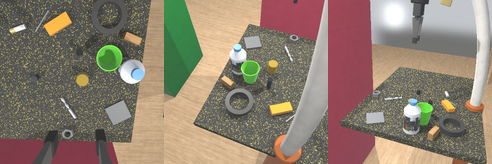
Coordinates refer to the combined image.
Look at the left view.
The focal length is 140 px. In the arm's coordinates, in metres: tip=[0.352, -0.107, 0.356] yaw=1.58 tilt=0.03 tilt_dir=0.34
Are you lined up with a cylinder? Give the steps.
Cylinder: at (82, 79)
Spot straight below the gripper: (82, 81)
Offset right in the image ≈ 0.000 m
Offset up in the image ≈ 0.008 m
Image right, in the arm's axes = (cos(yaw), sin(yaw)) = (cos(1.58), sin(1.58)) = (-0.009, 1.000)
Image up, in the arm's axes = (-sin(yaw), cos(yaw)) = (-1.000, -0.009)
Move = offset right × image right + offset up × image up = 0.000 × (-0.009, 1.000) + 0.008 × (-1.000, -0.009) = (-0.008, 0.000) m
Goal = tip + move = (0.352, -0.107) + (-0.008, 0.000) = (0.344, -0.107) m
Length of the move = √((-0.008)² + 0.000²) = 0.008 m
Lined up (within 0.02 m)? 0.008 < 0.02, so yes
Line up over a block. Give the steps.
Block: at (57, 24)
Spot straight below the gripper: (82, 81)
Offset right in the image ≈ -0.071 m
Offset up in the image ≈ 0.176 m
Image right, in the arm's axes = (cos(yaw), sin(yaw)) = (cos(1.58), sin(1.58)) = (-0.009, 1.000)
Image up, in the arm's axes = (-sin(yaw), cos(yaw)) = (-1.000, -0.009)
Move = offset right × image right + offset up × image up = -0.071 × (-0.009, 1.000) + 0.176 × (-1.000, -0.009) = (-0.175, -0.073) m
Goal = tip + move = (0.352, -0.107) + (-0.175, -0.073) = (0.177, -0.180) m
Length of the move = √((-0.175)² + (-0.073)²) = 0.190 m
Lined up already (within 0.02 m)? 0.190 ≥ 0.02, so no
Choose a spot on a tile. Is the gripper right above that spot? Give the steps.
Tile: at (118, 112)
Spot straight below the gripper: (82, 81)
Offset right in the image ≈ 0.126 m
Offset up in the image ≈ -0.130 m
Image right, in the arm's axes = (cos(yaw), sin(yaw)) = (cos(1.58), sin(1.58)) = (-0.009, 1.000)
Image up, in the arm's axes = (-sin(yaw), cos(yaw)) = (-1.000, -0.009)
Move = offset right × image right + offset up × image up = 0.126 × (-0.009, 1.000) + (-0.130) × (-1.000, -0.009) = (0.129, 0.127) m
Goal = tip + move = (0.352, -0.107) + (0.129, 0.127) = (0.481, 0.020) m
Length of the move = √(0.129² + 0.127²) = 0.181 m
Lined up (within 0.02 m)? 0.181 ≥ 0.02, so no
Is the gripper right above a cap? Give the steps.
Cap: at (35, 77)
Spot straight below the gripper: (82, 81)
Offset right in the image ≈ -0.157 m
Offset up in the image ≈ 0.009 m
Image right, in the arm's axes = (cos(yaw), sin(yaw)) = (cos(1.58), sin(1.58)) = (-0.009, 1.000)
Image up, in the arm's axes = (-sin(yaw), cos(yaw)) = (-1.000, -0.009)
Move = offset right × image right + offset up × image up = -0.157 × (-0.009, 1.000) + 0.009 × (-1.000, -0.009) = (-0.008, -0.157) m
Goal = tip + move = (0.352, -0.107) + (-0.008, -0.157) = (0.344, -0.264) m
Length of the move = √((-0.008)² + (-0.157)²) = 0.157 m
Lined up (within 0.02 m)? 0.157 ≥ 0.02, so no
